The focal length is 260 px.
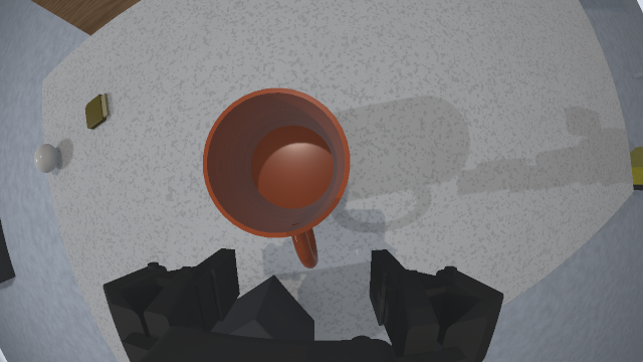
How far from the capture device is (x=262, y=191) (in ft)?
0.831

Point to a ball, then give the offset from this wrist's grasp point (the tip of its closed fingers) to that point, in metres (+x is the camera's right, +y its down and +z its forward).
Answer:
(46,158), offset (-0.375, -0.074, 0.108)

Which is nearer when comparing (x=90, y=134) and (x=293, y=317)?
(x=293, y=317)

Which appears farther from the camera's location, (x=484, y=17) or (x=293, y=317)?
(x=484, y=17)

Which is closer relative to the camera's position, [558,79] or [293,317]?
[293,317]

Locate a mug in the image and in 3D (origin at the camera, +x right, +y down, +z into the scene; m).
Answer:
(277, 166), at (-0.043, -0.014, 0.253)

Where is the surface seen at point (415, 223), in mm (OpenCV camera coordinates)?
(98, 45, 260)

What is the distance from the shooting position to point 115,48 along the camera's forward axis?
9.80 inches

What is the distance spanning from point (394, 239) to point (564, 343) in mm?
1890

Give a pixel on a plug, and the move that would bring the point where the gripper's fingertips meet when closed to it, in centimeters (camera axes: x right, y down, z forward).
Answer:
[96,111], offset (-28.1, -13.2, 13.0)

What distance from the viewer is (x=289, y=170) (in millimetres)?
253

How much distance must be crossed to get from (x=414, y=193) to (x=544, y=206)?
204 millimetres

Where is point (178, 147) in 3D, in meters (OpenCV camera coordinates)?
(-0.156, -0.037, 0.255)

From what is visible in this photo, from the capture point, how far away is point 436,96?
257 mm

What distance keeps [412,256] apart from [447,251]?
0.043 meters

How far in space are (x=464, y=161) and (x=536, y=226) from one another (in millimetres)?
151

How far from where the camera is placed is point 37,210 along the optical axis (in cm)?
85.7

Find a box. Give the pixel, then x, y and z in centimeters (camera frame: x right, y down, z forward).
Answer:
[267, 315], at (-4.3, 10.7, 18.8)

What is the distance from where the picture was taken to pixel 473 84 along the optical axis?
0.842 feet

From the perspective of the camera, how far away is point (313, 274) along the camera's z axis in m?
0.260

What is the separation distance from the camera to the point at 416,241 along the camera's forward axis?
0.261 metres
